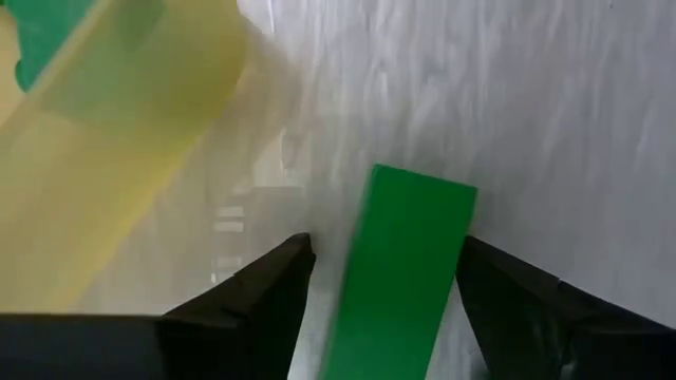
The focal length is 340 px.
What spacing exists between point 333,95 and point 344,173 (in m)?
0.024

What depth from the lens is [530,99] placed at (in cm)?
10.5

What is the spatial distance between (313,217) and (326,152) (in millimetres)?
21

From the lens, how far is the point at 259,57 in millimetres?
100

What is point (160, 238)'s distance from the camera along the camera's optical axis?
0.343 ft

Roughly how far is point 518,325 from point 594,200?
0.211 feet

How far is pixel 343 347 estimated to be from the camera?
0.099 meters

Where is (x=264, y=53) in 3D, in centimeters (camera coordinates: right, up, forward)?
(-2.2, 4.1, 10.0)

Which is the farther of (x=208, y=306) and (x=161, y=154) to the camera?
(x=161, y=154)

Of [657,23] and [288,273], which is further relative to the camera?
[657,23]

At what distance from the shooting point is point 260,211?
10.5 cm

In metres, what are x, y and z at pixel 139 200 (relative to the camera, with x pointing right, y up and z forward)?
(-0.059, -0.002, 0.099)

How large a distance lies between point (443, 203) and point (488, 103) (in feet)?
0.119

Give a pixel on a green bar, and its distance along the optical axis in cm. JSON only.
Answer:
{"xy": [407, 268], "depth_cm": 9.6}

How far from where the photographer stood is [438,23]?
101 mm

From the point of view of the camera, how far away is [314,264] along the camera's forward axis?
0.354 feet

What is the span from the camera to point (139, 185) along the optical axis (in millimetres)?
95
